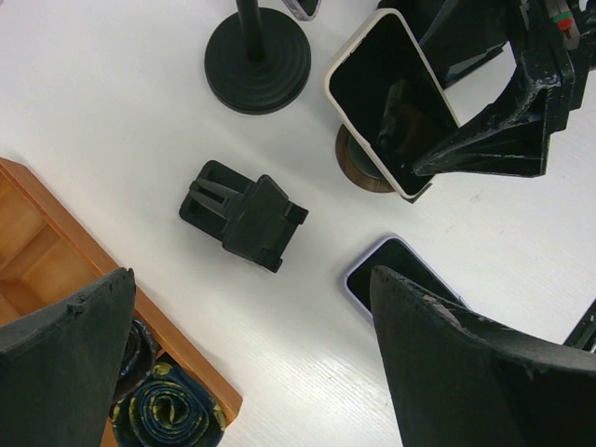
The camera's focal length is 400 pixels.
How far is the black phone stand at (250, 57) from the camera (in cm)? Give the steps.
True size ≈ 11.1 cm
Endpoints: (210, 37), (305, 84)
Size in the image = sqrt((305 - 210)^2 + (84 - 37)^2) = 106 px
Distance = focal length * true size / size in the image = 400 * 11.1 / 106 = 41.9 cm
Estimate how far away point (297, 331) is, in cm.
40.3
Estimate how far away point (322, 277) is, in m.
0.404
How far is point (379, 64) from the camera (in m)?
0.285
